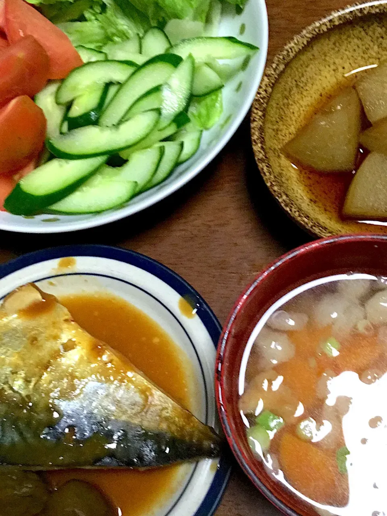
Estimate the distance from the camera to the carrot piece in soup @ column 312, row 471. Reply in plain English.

269 mm from the camera.

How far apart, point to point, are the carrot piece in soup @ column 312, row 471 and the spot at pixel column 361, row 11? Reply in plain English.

My estimate is 212 mm.

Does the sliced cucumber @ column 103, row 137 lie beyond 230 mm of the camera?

Yes.

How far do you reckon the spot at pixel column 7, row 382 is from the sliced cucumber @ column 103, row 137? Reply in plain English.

116 mm

